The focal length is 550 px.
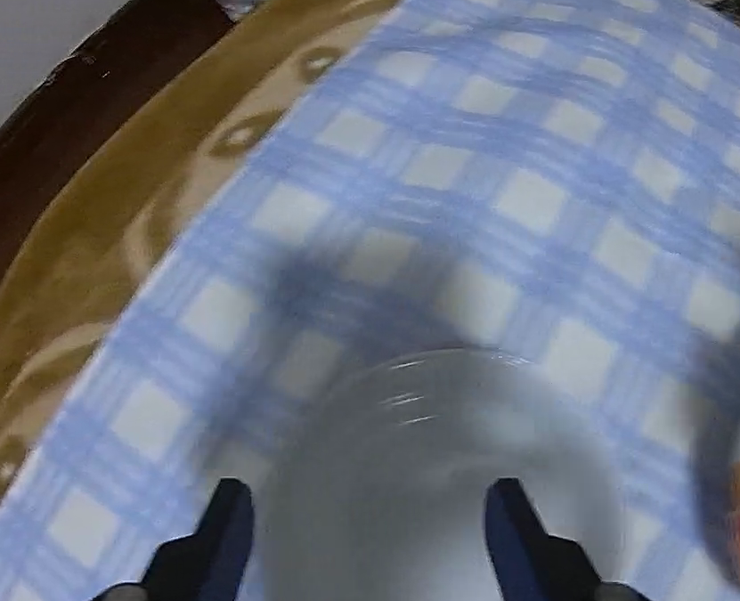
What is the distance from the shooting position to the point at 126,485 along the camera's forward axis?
0.681 feet

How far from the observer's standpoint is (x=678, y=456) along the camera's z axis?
0.642ft

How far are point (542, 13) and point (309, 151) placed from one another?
0.188m

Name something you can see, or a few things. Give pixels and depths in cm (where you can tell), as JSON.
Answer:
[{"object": "brown blanket", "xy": [93, 271]}, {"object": "white bowl", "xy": [423, 529], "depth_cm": 17.9}, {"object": "blue checked cloth", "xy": [557, 128], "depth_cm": 26.1}]

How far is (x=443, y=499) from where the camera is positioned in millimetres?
182

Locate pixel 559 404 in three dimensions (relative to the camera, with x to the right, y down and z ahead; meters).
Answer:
(0.059, 0.032, 0.162)

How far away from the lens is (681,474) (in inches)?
7.59

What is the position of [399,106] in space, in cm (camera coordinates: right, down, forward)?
(1.5, -10.4, 28.1)

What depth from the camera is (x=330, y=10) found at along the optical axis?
35.6 centimetres

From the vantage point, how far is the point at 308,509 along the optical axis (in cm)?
16.0

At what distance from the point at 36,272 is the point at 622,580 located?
1.357ft

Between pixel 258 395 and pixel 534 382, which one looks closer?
pixel 534 382

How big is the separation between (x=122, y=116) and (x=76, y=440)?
839 millimetres

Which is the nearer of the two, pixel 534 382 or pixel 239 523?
pixel 239 523

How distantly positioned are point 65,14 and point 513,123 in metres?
0.897

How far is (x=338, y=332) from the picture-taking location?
0.752ft

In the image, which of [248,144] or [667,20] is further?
[667,20]

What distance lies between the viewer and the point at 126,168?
0.367 metres
